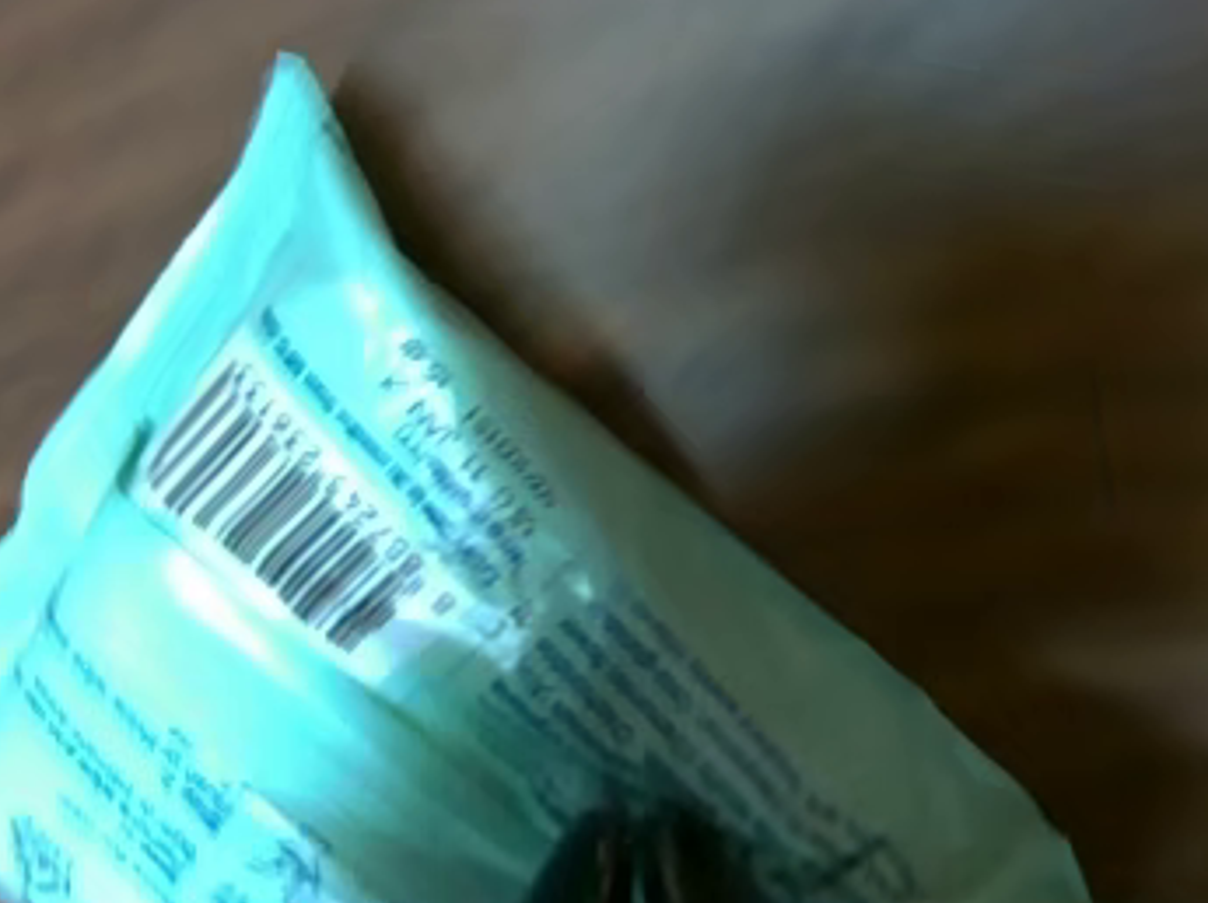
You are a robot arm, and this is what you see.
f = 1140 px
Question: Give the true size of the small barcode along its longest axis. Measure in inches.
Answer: 1 in.

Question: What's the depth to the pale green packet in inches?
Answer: 4 in.

